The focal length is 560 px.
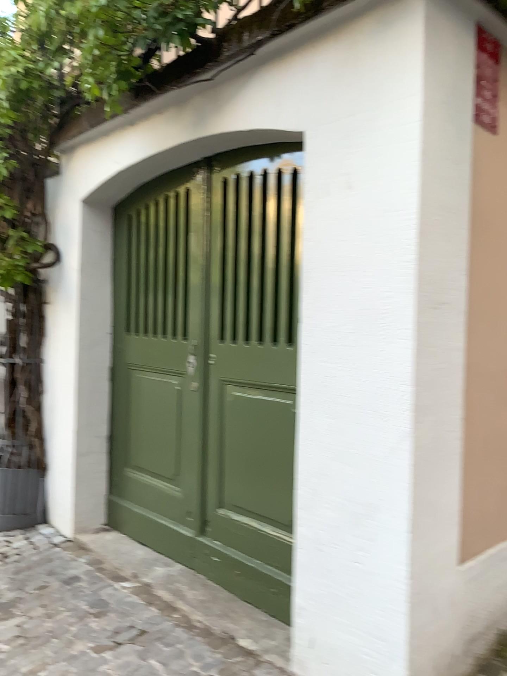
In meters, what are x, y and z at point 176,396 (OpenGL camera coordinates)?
(-0.38, -0.33, -2.81)

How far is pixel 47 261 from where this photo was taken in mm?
3396

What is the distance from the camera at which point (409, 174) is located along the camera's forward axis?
1.57 m

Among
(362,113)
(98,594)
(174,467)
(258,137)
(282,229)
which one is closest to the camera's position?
(362,113)

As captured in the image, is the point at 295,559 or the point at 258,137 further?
the point at 258,137

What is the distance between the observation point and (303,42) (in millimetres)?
1881

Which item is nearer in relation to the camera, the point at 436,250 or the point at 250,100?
the point at 436,250

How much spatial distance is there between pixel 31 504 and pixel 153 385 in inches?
44.0

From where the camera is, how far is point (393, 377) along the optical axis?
1.61 metres

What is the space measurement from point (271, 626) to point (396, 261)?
1464 millimetres

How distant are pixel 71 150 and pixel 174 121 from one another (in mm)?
1017

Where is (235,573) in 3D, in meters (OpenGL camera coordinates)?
(-0.08, -1.04, -2.43)

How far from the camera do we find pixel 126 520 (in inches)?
122

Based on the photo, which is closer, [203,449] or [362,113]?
[362,113]

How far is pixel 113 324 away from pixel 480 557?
88.2 inches

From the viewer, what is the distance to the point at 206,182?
2.63 meters

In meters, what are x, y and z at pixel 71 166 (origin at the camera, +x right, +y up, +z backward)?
(-1.05, 0.95, -3.27)

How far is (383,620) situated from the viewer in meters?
1.62

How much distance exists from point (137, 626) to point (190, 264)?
5.16 feet

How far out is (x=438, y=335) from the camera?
5.14 ft

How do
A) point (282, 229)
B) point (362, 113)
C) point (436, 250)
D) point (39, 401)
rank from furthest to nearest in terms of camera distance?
point (39, 401)
point (282, 229)
point (362, 113)
point (436, 250)

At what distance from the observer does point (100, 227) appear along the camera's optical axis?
3145 millimetres

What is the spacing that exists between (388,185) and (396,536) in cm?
100
